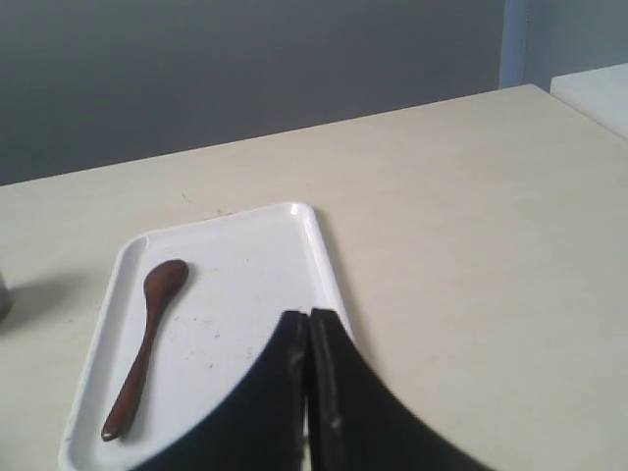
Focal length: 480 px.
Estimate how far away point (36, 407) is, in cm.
34.8
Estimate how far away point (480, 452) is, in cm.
27.3
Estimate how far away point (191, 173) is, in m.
0.621
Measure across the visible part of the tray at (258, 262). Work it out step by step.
Physical span ≈ 22.4 cm
Edges: (77, 387), (321, 238)
Span in pixels = √((321 − 77)² + (387 − 238)²) = 286 px
